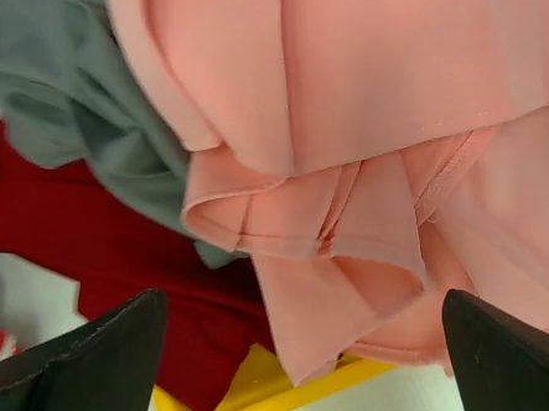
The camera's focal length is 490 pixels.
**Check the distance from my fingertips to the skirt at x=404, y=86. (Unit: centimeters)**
10.5 centimetres

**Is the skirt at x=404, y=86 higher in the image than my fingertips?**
yes

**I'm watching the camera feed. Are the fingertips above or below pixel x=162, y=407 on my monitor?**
above

